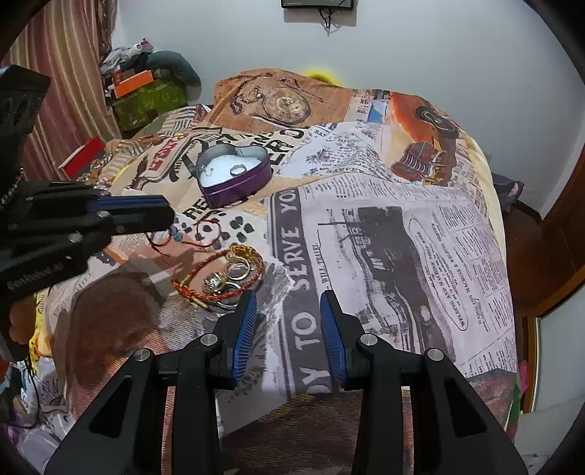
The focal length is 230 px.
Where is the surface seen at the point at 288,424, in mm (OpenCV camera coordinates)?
(2, 87, 82)

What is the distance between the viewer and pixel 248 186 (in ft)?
0.880

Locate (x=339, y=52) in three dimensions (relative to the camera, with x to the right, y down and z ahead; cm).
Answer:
(30.9, -108.3, 92.2)

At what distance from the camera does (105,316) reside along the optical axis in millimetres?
123

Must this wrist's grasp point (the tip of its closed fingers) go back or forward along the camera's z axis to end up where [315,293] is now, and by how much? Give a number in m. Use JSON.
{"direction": "forward", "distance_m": 0.023}

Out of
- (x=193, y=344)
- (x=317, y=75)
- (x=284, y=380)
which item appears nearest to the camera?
(x=193, y=344)

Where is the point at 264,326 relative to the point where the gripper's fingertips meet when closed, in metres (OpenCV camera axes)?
(-0.014, 0.017, 0.007)

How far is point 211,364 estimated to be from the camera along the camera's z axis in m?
0.068

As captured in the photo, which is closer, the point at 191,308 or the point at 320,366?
the point at 320,366

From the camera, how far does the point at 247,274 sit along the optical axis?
165 mm

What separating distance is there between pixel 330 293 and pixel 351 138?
1.057 feet

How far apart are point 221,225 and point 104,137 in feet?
5.997

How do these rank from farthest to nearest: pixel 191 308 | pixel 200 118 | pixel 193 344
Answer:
pixel 200 118
pixel 191 308
pixel 193 344

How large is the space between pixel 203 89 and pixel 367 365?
73.63 inches

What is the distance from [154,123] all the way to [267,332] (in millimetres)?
1230

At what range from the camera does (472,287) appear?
0.166 m

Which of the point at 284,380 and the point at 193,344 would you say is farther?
the point at 284,380

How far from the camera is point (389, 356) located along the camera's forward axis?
6.7cm

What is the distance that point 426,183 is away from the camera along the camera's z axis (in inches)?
10.91

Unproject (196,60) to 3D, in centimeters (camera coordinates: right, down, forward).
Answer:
(-64.3, -131.7, 115.5)

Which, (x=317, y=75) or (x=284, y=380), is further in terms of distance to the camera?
(x=317, y=75)

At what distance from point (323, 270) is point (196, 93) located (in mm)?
1843

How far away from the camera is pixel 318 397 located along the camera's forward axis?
94 mm

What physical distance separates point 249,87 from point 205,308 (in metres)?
0.592

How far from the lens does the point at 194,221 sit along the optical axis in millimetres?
251

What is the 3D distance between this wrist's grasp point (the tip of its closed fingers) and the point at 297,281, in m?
0.032

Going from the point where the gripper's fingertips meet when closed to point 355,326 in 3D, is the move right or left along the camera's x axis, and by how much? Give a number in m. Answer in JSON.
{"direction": "right", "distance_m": 0.029}
